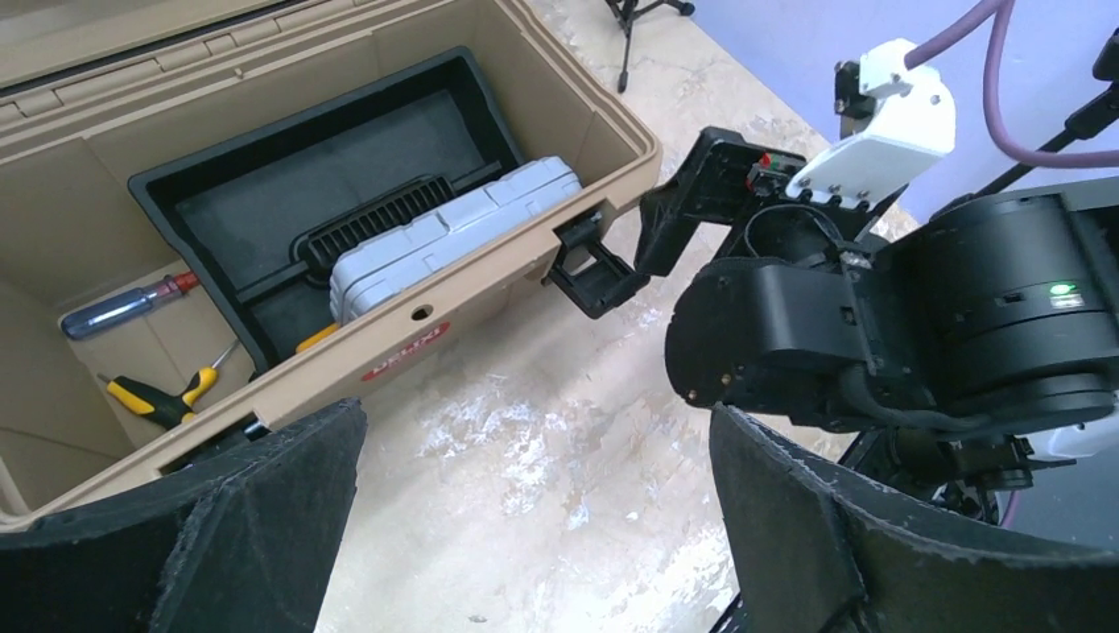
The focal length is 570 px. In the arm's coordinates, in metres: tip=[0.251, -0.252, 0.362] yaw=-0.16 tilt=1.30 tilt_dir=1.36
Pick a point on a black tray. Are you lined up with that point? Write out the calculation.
Black tray: pixel (257, 190)
Where the gripper would land if lowered vertically: (479, 535)
Offset right in the image ≈ -0.197 m
Offset up in the image ≈ 0.246 m
Image right, in the arm's axes = (cos(yaw), sin(yaw)) = (cos(-0.16), sin(-0.16)) = (0.987, -0.159)
Image up, in the arm's axes = (-sin(yaw), cos(yaw)) = (0.159, 0.987)
Move = offset right * image right + offset up * image up = -0.197 * (0.987, -0.159) + 0.246 * (0.159, 0.987) = (-0.155, 0.274) m
New position = tip + move = (0.251, -0.252) + (-0.155, 0.274) = (0.096, 0.022) m
Length of the move = sqrt((-0.155)^2 + 0.274^2) = 0.315 m
Lined up (within 0.02 m)? 0.315 >= 0.02, so no
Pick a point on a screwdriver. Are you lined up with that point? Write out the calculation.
Screwdriver: pixel (161, 408)
Where the gripper would land if lowered vertically: (479, 535)
Offset right in the image ≈ -0.247 m
Offset up in the image ≈ 0.083 m
Image right, in the arm's axes = (cos(yaw), sin(yaw)) = (cos(-0.16), sin(-0.16)) = (0.987, -0.159)
Image up, in the arm's axes = (-sin(yaw), cos(yaw)) = (0.159, 0.987)
Move = offset right * image right + offset up * image up = -0.247 * (0.987, -0.159) + 0.083 * (0.159, 0.987) = (-0.231, 0.121) m
New position = tip + move = (0.251, -0.252) + (-0.231, 0.121) = (0.020, -0.131) m
Length of the move = sqrt((-0.231)^2 + 0.121^2) = 0.261 m
Lined up (within 0.02 m)? 0.261 >= 0.02, so no
